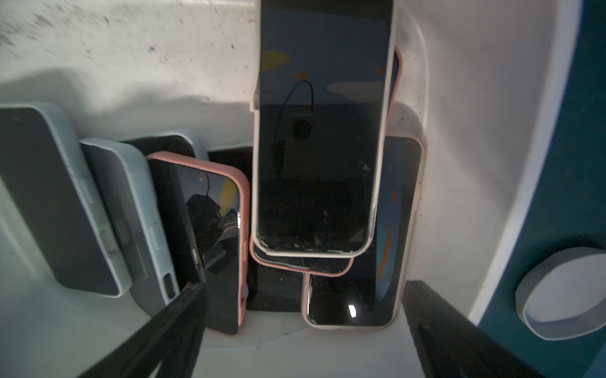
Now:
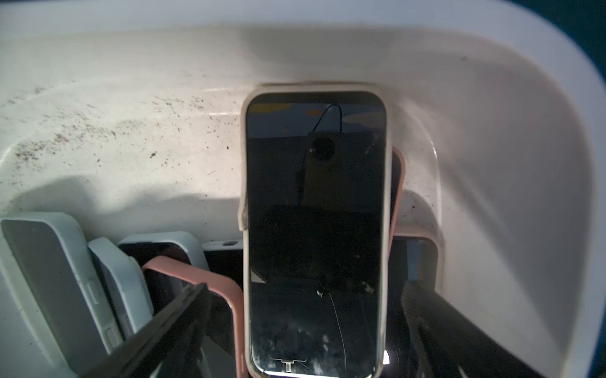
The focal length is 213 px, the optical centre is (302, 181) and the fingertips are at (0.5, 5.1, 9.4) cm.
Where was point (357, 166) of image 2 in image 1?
[364, 53]
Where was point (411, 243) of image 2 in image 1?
[400, 143]
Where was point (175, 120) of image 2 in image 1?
[178, 10]
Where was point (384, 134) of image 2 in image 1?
[389, 22]
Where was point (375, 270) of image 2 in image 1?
[372, 150]
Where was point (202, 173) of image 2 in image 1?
[204, 73]
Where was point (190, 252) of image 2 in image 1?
[195, 146]
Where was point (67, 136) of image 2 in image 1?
[50, 18]
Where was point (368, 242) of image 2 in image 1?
[369, 125]
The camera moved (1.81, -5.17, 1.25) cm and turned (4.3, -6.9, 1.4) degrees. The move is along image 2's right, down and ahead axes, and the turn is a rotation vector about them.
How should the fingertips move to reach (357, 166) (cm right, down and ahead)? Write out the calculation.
Same point in image 1: (364, 53)
Lens distortion: small, but non-square pixels can throw off triangulation
Estimated depth ≈ 10.4 cm
Right of the camera = (x − centre x) × depth / focal length = (357 − 302) × 10.4 / 213 = 2.7 cm
Down from the camera = (y − centre y) × depth / focal length = (166 − 181) × 10.4 / 213 = -0.7 cm
Offset = (right, down, depth) − fingertips = (2.7, -0.7, 10.4) − (0.5, 5.1, 9.4) = (2.2, -5.8, 1.0) cm
Between the fingers? no
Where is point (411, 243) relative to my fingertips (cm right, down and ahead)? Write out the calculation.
Same point in image 1: (400, 143)
Lens distortion: small
Without the rotation = (400, 143) rotated by (-4.3, 6.9, -1.4) degrees = (431, 155)
Parallax in y = 155 − 243 = -88 px
Pixels from centre = 155 − 181 = -26 px
Depth = (focal length × move down − pixels from centre × move ahead) / parallax = (213 × (-5.17) − (-26) × 1.25) / (-88) = (-1101.21 − (-32.5)) / (-88) = -1068.71 / (-88) = 12.1 cm
Right of the camera ≈ 6.2 cm
Down from the camera ≈ 3.3 cm
Offset = (right, down, depth) − fingertips = (6.2, 3.3, 12.1) − (0.5, 5.1, 9.4) = (5.7, -1.8, 2.7) cm
Between the fingers? no
